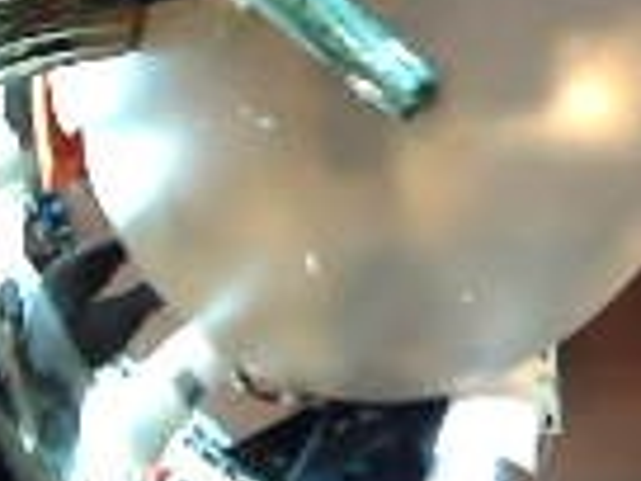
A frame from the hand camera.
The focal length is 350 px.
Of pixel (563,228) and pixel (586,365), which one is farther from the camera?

pixel (586,365)

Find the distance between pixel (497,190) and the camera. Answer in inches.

8.0

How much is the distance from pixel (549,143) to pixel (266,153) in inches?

8.9

